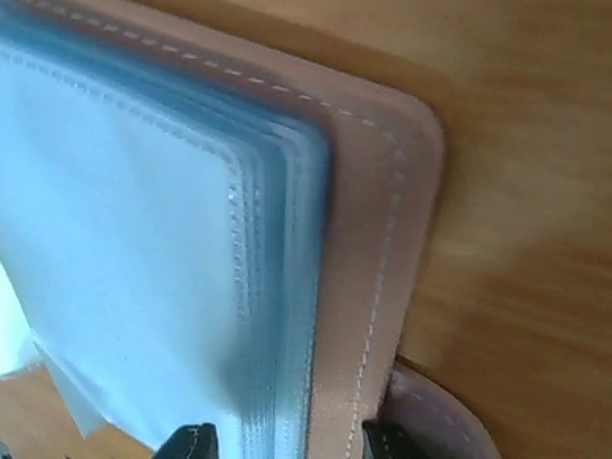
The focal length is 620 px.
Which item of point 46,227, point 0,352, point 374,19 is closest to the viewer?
point 374,19

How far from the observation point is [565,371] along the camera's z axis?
0.069 m

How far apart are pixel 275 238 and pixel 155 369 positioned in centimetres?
4.7

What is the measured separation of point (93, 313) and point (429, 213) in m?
0.066

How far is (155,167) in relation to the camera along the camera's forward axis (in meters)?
0.074

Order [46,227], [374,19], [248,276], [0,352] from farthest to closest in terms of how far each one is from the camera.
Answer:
[0,352], [46,227], [248,276], [374,19]

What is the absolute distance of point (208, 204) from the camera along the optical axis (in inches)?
2.86

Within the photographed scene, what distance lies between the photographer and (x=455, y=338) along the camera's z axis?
0.250ft

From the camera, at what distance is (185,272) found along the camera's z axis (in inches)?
3.29

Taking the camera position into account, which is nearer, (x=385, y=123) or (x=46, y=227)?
(x=385, y=123)

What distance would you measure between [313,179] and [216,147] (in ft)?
0.036

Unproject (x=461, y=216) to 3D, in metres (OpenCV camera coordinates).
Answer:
(0.016, -0.001, 0.065)

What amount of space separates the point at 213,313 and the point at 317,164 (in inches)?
1.20

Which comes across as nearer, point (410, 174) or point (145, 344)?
point (410, 174)

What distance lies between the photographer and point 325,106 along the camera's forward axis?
0.208 ft

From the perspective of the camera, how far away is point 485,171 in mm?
60

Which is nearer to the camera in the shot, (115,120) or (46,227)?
(115,120)

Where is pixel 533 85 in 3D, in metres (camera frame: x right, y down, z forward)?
(0.019, -0.012, 0.052)

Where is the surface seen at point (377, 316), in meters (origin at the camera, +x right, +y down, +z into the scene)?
(0.009, 0.011, 0.079)

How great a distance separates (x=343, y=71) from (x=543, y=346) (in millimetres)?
37

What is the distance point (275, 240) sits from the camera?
73mm

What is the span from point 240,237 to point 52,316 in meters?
0.062

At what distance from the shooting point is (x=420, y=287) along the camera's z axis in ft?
0.244
